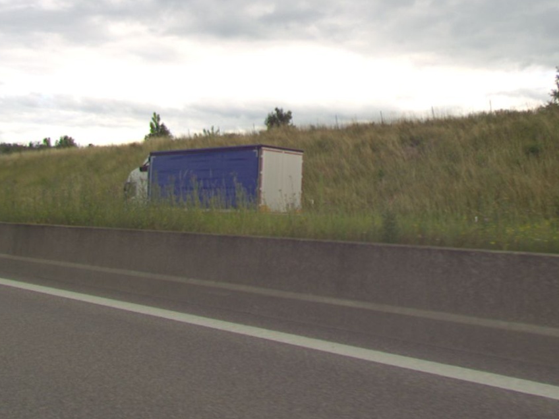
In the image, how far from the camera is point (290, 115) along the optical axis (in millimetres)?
74455

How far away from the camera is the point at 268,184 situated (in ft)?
86.7

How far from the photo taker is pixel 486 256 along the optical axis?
5931 millimetres

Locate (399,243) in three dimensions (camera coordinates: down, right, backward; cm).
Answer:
(34, 124, -670)

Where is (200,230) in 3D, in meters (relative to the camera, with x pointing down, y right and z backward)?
(0.29, -1.15, -9.84)

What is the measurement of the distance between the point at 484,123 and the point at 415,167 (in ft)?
20.8

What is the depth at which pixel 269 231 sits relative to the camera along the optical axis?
8.79 metres

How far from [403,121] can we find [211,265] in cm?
4595

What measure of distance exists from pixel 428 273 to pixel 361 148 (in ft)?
148

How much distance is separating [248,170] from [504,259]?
21.9 m

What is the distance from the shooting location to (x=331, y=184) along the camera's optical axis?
2694cm

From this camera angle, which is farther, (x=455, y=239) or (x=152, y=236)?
(x=152, y=236)

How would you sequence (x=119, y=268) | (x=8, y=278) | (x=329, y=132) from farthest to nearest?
(x=329, y=132) → (x=8, y=278) → (x=119, y=268)

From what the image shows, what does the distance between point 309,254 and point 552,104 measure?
50.4 meters

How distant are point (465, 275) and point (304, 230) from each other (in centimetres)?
283

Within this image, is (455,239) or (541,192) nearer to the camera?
(455,239)

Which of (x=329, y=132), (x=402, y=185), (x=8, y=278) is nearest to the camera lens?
(x=8, y=278)

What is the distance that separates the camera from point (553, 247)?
5.95m

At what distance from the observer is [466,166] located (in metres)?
41.2

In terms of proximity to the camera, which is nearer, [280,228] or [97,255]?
[280,228]

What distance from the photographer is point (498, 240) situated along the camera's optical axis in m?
6.50

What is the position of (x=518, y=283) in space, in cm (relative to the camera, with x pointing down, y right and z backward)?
(63, 209, -566)

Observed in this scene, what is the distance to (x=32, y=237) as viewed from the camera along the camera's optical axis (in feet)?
39.9
